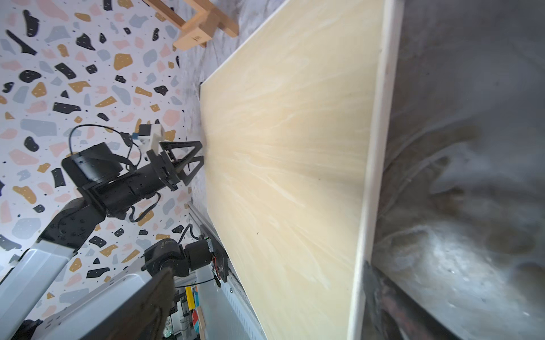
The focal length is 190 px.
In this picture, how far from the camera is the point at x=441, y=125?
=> 11 cm.
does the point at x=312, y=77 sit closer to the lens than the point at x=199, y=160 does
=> Yep.
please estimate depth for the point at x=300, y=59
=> 14 cm.
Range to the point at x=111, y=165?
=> 36 cm.
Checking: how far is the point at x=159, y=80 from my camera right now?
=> 68 cm.
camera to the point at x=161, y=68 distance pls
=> 68 cm.
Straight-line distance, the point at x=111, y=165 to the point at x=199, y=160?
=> 17 cm.
